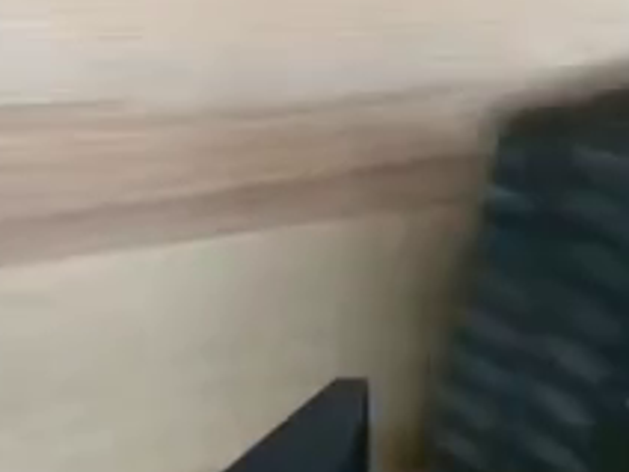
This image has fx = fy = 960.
In this image, the depth of the surface at [126, 138] is roughly 15.6 cm.
The surface at [277, 63] and the surface at [520, 149] sit about 4.6 cm from each other.
The camera sees the surface at [532, 224] at a depth of 16.6 cm.
Given the surface at [277, 63] and the surface at [54, 247], the farther one from the lens is the surface at [277, 63].
The z-distance from the camera to the surface at [212, 57] is 16.5 cm.
The camera sees the surface at [224, 289] at a depth of 16.5 cm.
The range from the camera to the surface at [520, 149] is 17.2 cm.
The distance from the surface at [126, 138] to the surface at [532, 224] is 7.0 cm.
